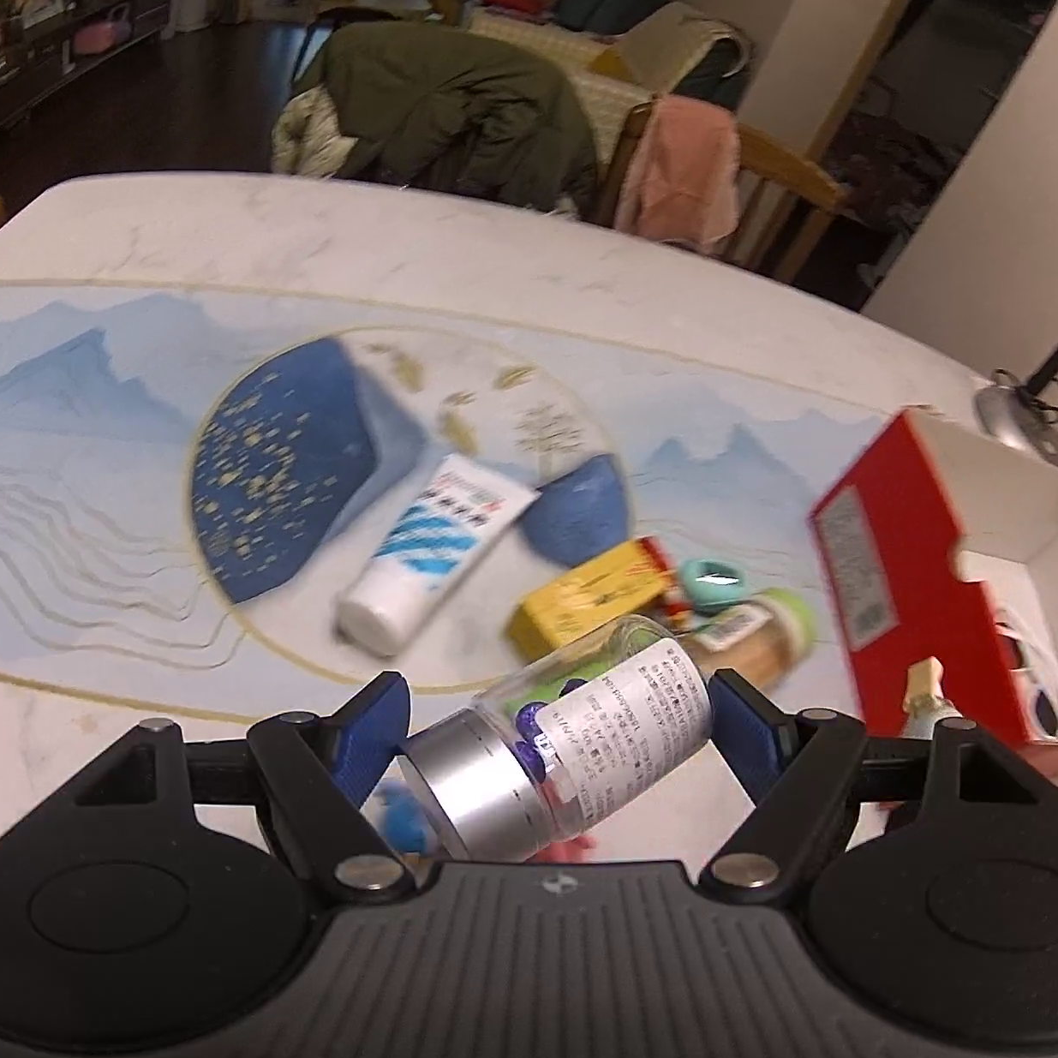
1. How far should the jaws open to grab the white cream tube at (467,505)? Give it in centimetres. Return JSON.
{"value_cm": 4.0}
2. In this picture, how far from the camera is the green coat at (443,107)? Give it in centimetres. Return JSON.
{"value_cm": 99.0}
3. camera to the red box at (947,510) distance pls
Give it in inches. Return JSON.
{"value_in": 11.8}
